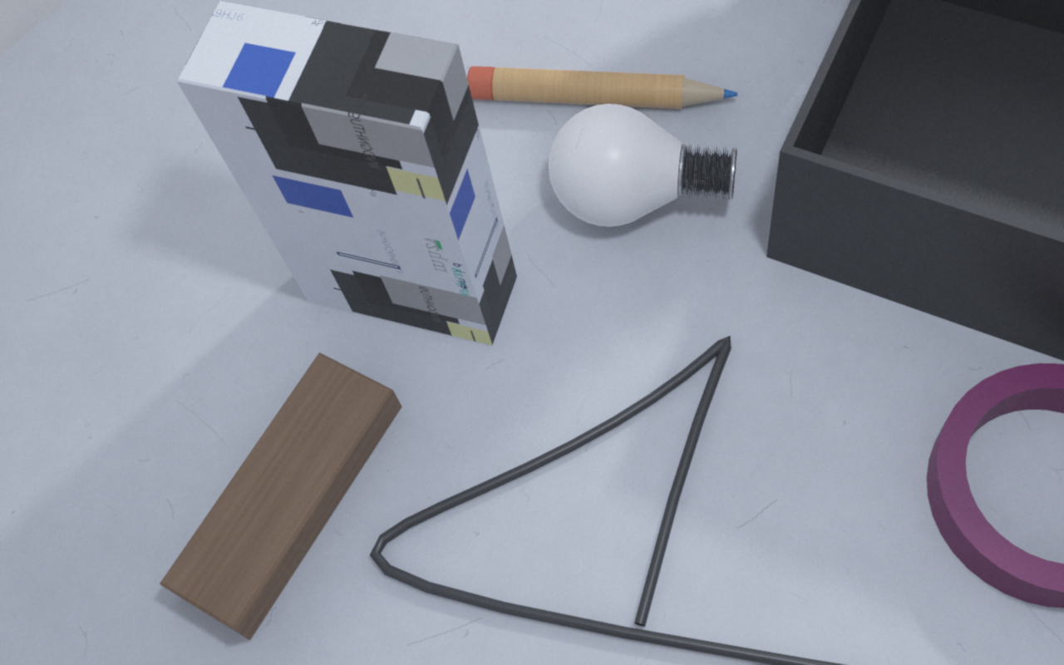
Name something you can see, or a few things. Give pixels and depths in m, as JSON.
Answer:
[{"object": "box", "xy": [359, 165], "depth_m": 0.451}]

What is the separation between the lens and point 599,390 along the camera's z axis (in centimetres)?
55.4

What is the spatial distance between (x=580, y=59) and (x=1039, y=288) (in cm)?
26.6

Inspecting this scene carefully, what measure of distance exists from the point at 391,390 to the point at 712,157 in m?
0.184

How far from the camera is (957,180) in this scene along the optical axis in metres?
0.578

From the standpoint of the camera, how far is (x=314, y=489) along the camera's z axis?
524mm

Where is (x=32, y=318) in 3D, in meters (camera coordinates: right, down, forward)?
(-0.253, -0.007, 0.606)

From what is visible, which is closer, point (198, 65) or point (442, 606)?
point (198, 65)

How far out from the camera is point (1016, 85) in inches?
23.56

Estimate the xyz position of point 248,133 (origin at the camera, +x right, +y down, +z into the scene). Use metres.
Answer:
(-0.108, -0.076, 0.456)

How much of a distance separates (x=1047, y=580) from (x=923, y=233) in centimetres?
14.7

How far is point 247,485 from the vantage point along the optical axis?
0.528 meters

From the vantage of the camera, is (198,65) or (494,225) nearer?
(198,65)

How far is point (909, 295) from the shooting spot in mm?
546

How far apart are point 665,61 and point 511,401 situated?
0.207m

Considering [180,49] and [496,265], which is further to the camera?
[180,49]

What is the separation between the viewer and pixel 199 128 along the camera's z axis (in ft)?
2.126

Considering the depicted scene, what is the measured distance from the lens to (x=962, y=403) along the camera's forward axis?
1.661 feet
